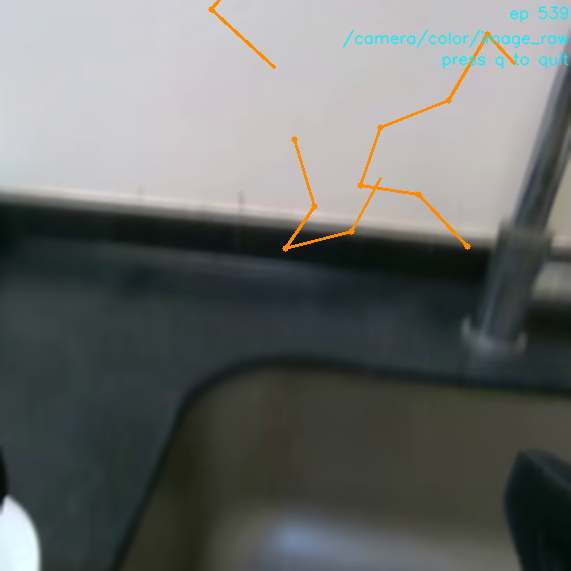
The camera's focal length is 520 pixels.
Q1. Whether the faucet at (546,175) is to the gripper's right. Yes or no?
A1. Yes

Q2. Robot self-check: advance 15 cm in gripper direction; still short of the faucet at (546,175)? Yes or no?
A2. Yes

